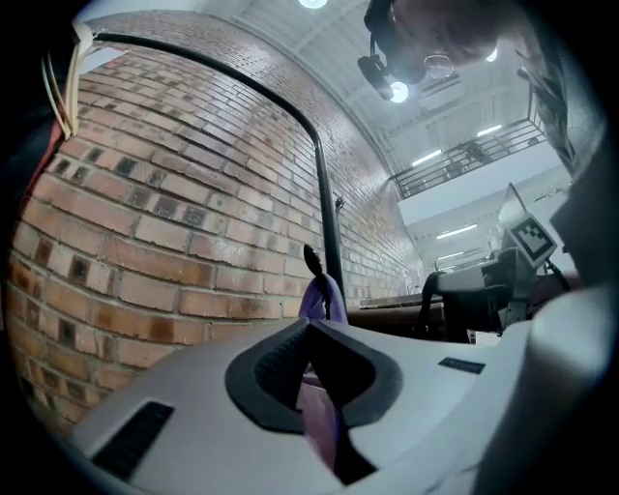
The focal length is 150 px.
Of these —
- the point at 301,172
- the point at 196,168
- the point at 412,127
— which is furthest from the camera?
the point at 412,127

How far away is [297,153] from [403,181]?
429.1cm

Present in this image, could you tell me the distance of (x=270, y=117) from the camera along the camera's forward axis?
579 mm

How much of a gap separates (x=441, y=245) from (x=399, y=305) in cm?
522.9

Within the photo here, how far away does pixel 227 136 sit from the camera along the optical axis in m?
0.387

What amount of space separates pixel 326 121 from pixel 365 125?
3.818 metres

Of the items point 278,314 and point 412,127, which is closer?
point 278,314

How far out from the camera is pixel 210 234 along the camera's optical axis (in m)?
0.300

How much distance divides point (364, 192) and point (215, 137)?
1.190 m

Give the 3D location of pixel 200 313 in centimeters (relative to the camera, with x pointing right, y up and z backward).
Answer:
(-22.4, -13.7, -24.2)

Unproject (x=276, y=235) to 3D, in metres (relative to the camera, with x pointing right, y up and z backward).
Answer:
(-0.106, 0.034, -0.436)

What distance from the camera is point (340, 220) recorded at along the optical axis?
0.757 metres

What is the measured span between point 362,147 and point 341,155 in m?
1.430

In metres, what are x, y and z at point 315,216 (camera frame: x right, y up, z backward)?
(0.020, 0.129, -0.605)

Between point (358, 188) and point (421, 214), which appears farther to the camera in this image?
point (421, 214)

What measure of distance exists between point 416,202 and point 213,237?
391.4 centimetres

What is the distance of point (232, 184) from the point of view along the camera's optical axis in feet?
1.214

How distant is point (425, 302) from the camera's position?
0.666ft

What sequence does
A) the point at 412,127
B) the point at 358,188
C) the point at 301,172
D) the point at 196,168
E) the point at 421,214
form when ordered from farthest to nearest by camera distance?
1. the point at 412,127
2. the point at 421,214
3. the point at 358,188
4. the point at 301,172
5. the point at 196,168

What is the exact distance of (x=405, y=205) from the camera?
121.85 inches

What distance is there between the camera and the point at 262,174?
0.458 meters

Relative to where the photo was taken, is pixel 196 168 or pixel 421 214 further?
pixel 421 214

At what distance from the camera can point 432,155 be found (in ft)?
11.315
